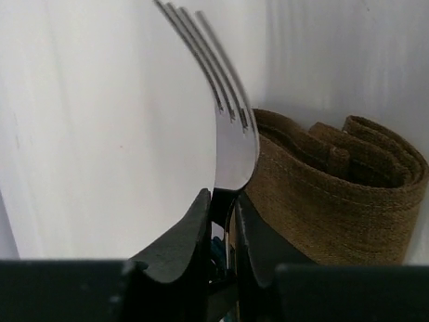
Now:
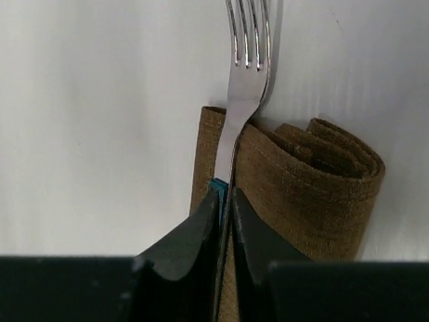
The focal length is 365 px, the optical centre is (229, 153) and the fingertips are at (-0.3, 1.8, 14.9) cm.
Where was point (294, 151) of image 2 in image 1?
[330, 154]
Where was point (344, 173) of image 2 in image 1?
[385, 177]
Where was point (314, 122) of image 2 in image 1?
[350, 120]
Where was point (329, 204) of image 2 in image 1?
[372, 217]
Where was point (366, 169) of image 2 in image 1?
[408, 171]
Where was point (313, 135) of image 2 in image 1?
[349, 135]
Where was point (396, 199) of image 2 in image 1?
out of view
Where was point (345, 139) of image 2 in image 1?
[384, 138]
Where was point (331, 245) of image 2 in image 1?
[377, 257]
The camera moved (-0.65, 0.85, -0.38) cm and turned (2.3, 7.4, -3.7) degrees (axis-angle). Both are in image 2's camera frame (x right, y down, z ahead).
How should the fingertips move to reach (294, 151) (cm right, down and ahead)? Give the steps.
Same point in image 1: (330, 154)
Lens distortion: small
With the camera's turn undone = (330, 154) rotated by (-2.3, -7.4, 3.7) degrees = (280, 173)
Disparity in y = 173 - 151 = 22 px
Pixels from centre = 173 - 153 = 20 px
Depth = (focal length * move down - pixels from centre * move ahead) / disparity = (365 * 0.85 - 20 * (-0.38)) / 22 = (310.25 - (-7.6)) / 22 = 317.85 / 22 = 14.4 cm
Right of the camera = (x - centre x) * depth / focal length = (294 - 229) * 14.4 / 365 = 2.6 cm
Down from the camera = (y - centre y) * depth / focal length = (151 - 153) * 14.4 / 365 = -0.1 cm
From the fingertips = (right, down, depth) - fingertips = (2.6, -0.1, 14.4) - (-0.3, 1.8, 14.9) = (2.9, -1.9, -0.5) cm
Between the fingers? maybe
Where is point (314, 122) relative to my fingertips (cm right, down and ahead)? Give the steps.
Same point in image 1: (350, 120)
Lens distortion: small
With the camera's turn undone = (350, 120) rotated by (-2.3, -7.4, 3.7) degrees = (301, 142)
Disparity in y = 142 - 122 = 20 px
Pixels from centre = 142 - 153 = -11 px
Depth = (focal length * move down - pixels from centre * move ahead) / disparity = (365 * 0.85 - (-11) * (-0.38)) / 20 = (310.25 - 4.18) / 20 = 306.07 / 20 = 15.3 cm
Right of the camera = (x - centre x) * depth / focal length = (314 - 229) * 15.3 / 365 = 3.6 cm
Down from the camera = (y - centre y) * depth / focal length = (122 - 153) * 15.3 / 365 = -1.3 cm
From the fingertips = (right, down, depth) - fingertips = (3.6, -1.3, 15.3) - (-0.3, 1.8, 14.9) = (3.9, -3.1, 0.4) cm
Between the fingers? no
